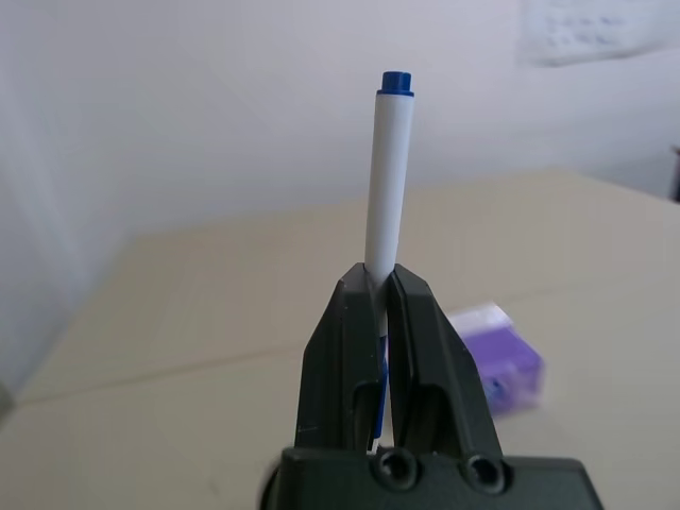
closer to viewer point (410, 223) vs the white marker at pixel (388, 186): the white marker at pixel (388, 186)
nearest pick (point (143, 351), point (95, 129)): point (143, 351)
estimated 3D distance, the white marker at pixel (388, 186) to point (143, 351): 53.8 centimeters
